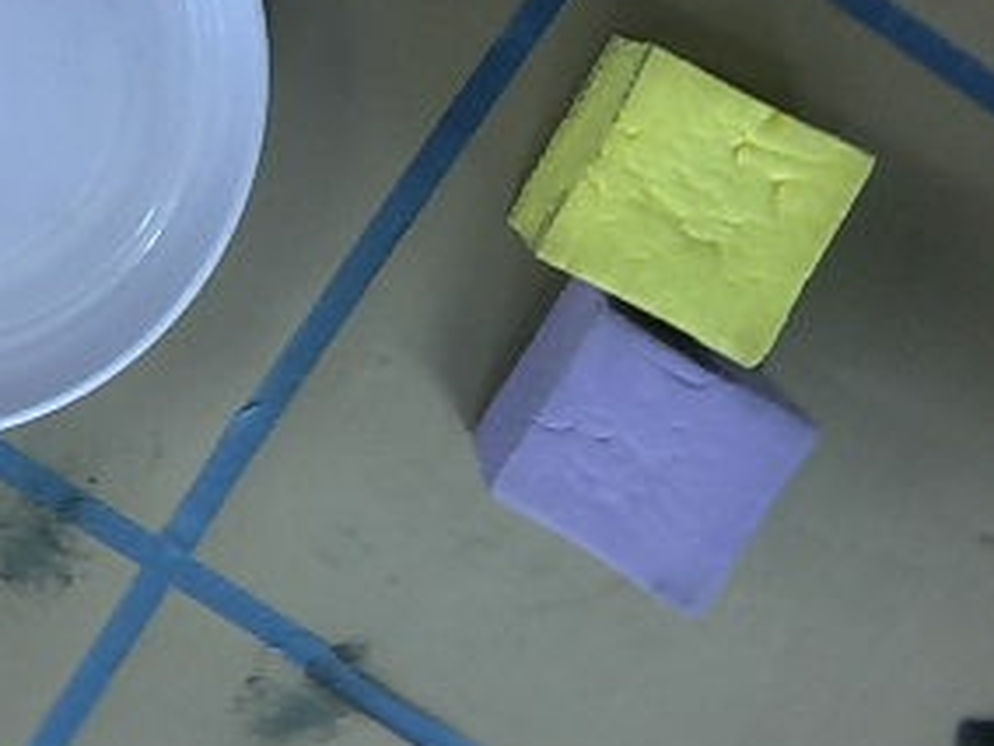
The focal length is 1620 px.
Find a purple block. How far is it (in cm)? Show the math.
Location: (645, 450)
Edges: (579, 545), (693, 356)
Size in pixels = sqrt((693 - 579)**2 + (545 - 356)**2) = 221 px
True size ~ 5.5 cm
Distance from the camera = focal length * true size / size in pixels = 1620 * 5.5 / 221 = 40.3 cm
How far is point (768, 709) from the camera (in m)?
0.465
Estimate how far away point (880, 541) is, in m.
0.460
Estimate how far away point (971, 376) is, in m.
0.455
